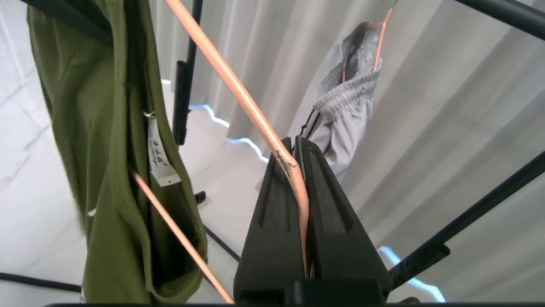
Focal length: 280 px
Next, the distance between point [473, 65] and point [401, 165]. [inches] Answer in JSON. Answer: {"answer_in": 16.8}
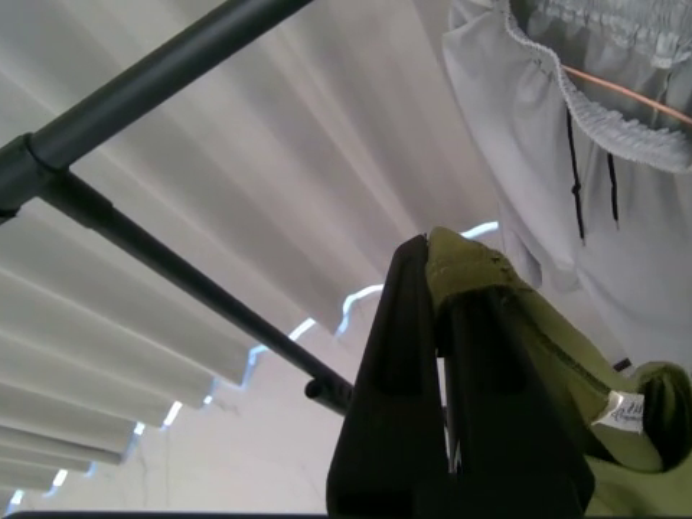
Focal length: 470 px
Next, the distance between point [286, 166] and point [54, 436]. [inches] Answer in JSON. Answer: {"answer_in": 46.1}
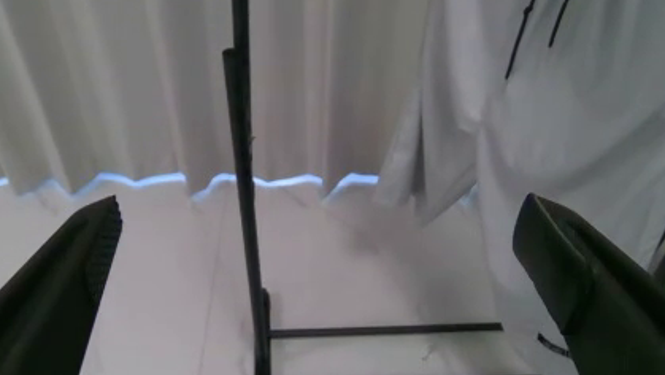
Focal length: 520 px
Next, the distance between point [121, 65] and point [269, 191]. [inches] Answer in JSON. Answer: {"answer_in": 22.8}
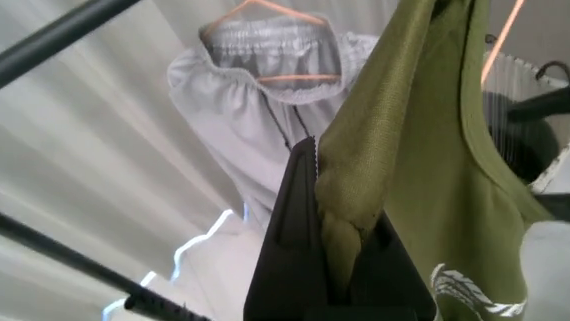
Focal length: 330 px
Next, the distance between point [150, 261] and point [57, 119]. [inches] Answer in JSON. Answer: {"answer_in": 27.8}
